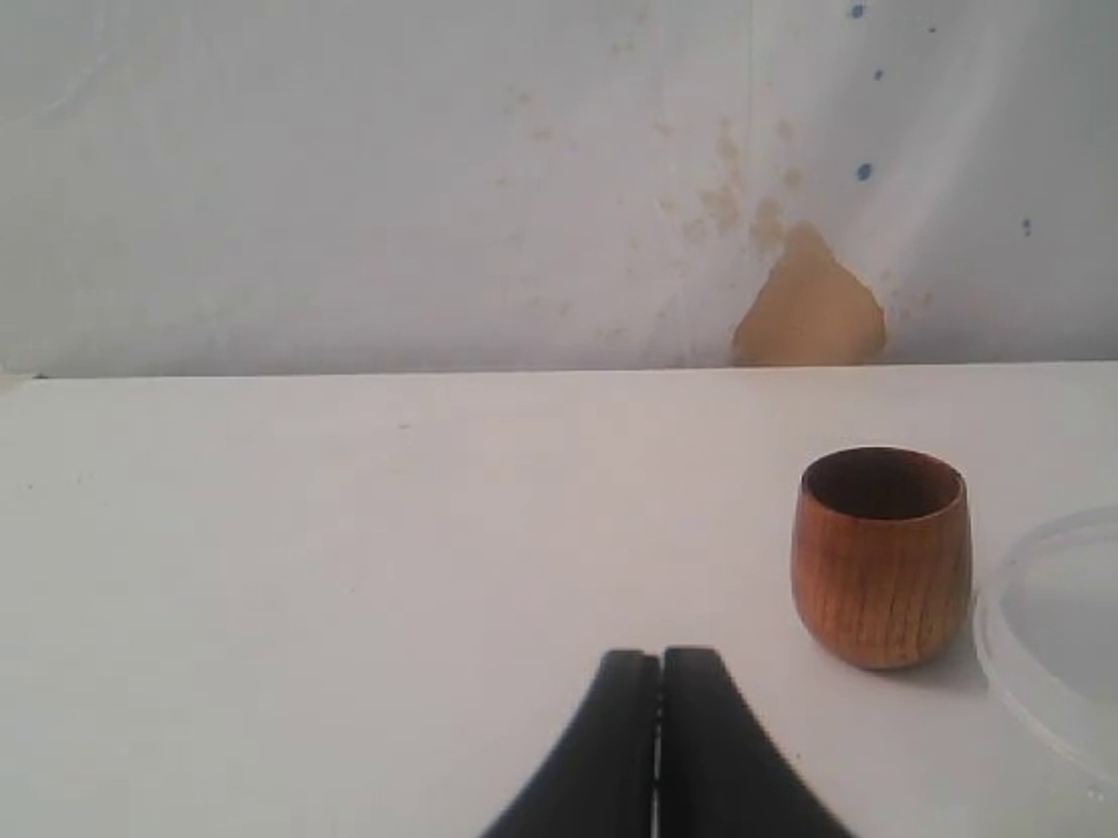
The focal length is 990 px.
1. open gripper how much for the small wooden cup @ x=883, y=524?
(A) 33mm (B) 70mm (C) 7mm (D) 16mm
B
